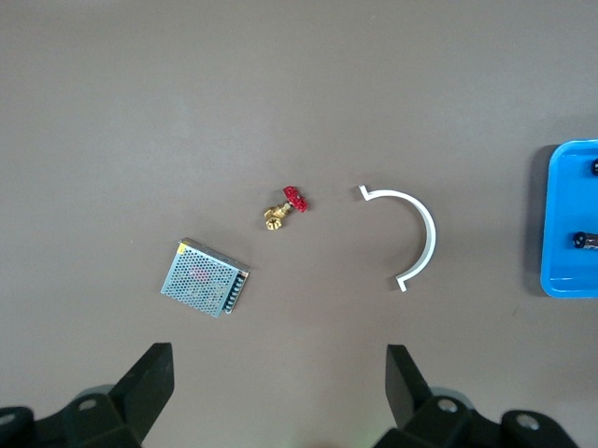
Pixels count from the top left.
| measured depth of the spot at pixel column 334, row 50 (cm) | 59 |
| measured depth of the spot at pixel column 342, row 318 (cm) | 66 |
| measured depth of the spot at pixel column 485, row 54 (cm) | 58 |
